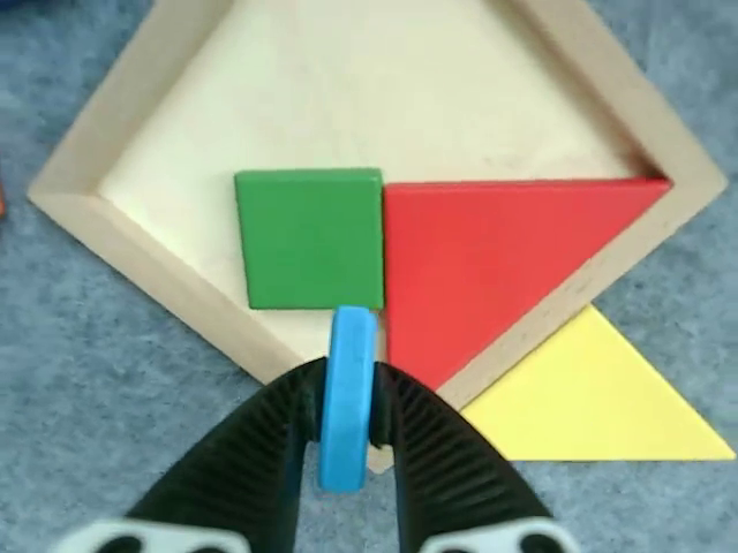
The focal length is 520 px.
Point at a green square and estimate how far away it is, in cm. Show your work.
Position in the image: (311, 221)
Edge pixels: (242, 239), (381, 238)
Apparent size = √((381 - 242)² + (239 - 238)²) = 139 px
Real size ≈ 3.4 cm
Depth = focal length × real size / apparent size = 520 × 3.4 / 139 = 12.7 cm
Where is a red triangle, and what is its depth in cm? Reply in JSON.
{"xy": [477, 250], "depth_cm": 12.9}
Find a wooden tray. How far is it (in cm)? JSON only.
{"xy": [416, 89], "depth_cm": 12.4}
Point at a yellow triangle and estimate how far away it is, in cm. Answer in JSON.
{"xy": [585, 398], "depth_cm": 14.3}
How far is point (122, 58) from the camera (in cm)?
11.7
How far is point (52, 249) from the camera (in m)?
0.141
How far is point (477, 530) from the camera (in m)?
0.076
